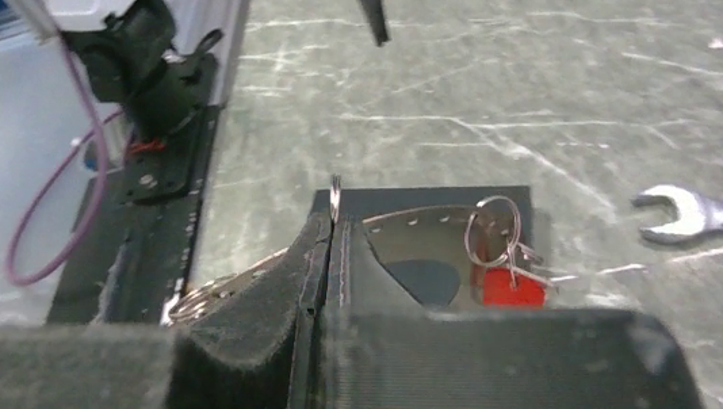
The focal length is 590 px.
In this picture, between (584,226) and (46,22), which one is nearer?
(584,226)

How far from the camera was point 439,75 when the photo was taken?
0.526m

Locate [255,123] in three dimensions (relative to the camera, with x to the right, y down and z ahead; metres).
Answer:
(-0.102, -0.078, 0.561)

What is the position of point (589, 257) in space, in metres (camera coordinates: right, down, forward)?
(0.146, 0.034, 0.380)

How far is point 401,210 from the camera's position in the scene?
16.33 inches

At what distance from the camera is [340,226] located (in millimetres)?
132

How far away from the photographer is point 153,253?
49.3 centimetres

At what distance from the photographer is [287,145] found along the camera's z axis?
1.734 ft

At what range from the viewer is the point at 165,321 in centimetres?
44.9

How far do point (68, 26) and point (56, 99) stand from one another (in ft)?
0.898

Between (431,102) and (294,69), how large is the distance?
164mm

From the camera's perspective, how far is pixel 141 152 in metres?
0.567

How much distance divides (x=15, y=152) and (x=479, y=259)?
0.541 meters

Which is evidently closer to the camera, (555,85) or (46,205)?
(555,85)

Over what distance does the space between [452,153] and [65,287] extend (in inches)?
13.34

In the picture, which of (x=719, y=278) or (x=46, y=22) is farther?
(x=46, y=22)

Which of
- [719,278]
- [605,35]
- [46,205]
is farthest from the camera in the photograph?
[46,205]

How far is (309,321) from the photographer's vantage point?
8.2 centimetres

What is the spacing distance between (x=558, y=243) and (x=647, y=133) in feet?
0.374

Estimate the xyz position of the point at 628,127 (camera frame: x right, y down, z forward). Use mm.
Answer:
(198, -57, 431)

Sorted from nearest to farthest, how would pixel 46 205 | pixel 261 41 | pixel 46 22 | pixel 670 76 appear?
pixel 670 76, pixel 46 205, pixel 261 41, pixel 46 22

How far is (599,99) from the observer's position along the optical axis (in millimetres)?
456

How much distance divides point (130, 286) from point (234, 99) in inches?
8.47
